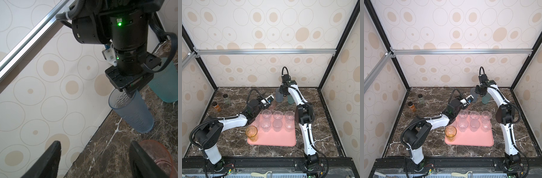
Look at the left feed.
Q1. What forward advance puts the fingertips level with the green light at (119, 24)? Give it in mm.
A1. 94 millimeters.

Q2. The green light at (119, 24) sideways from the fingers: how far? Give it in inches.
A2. Right: 1.4 inches.

